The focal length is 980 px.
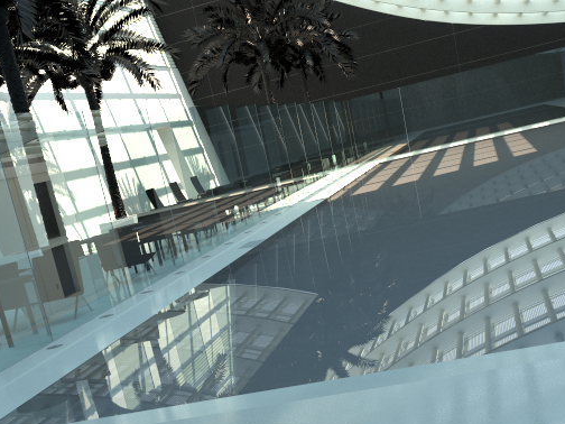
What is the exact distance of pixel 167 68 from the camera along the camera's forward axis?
145ft

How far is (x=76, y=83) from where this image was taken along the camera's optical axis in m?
27.3

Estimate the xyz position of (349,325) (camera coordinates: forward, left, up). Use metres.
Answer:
(8.78, -0.60, -1.00)

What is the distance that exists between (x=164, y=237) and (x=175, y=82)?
1131 inches

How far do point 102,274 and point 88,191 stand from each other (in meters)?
1.14

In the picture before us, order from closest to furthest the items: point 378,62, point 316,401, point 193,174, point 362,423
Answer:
point 362,423
point 316,401
point 193,174
point 378,62

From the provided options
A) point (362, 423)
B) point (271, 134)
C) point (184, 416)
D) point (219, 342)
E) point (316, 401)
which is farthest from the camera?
point (271, 134)

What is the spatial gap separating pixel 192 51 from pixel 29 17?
3244 centimetres

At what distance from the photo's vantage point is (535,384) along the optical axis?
5.61 m

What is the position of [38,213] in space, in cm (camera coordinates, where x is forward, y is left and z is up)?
(1203, 294, -2)

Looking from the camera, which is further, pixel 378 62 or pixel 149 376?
pixel 378 62

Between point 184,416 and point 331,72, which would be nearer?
point 184,416

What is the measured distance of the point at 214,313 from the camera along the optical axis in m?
11.3

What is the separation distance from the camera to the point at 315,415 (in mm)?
5932

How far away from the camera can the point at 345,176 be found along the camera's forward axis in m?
35.7

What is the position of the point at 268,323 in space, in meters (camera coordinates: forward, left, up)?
(9.81, 0.14, -1.10)

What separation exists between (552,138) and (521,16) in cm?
1323

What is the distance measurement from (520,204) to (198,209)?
619 centimetres

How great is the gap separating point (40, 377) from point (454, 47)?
36.1 m

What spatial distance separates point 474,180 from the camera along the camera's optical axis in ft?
71.3

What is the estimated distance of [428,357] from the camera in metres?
6.99

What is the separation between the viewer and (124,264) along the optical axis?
14.4m

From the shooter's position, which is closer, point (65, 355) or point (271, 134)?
point (65, 355)
